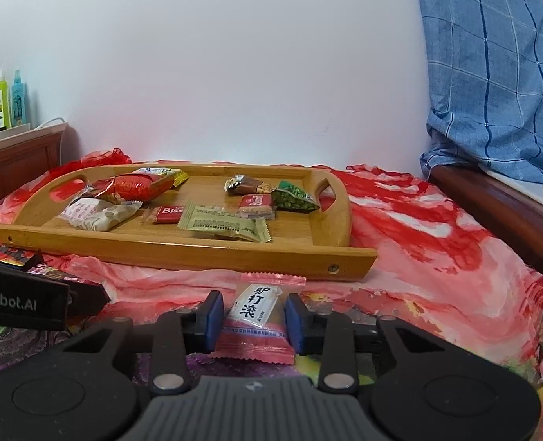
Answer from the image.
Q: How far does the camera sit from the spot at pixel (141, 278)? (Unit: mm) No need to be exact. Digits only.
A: 201
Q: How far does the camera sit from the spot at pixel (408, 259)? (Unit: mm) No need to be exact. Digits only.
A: 247
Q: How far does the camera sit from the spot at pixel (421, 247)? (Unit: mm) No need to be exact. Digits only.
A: 273
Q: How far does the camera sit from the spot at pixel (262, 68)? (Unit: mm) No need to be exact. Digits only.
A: 601
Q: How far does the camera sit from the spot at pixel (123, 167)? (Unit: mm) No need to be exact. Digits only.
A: 436
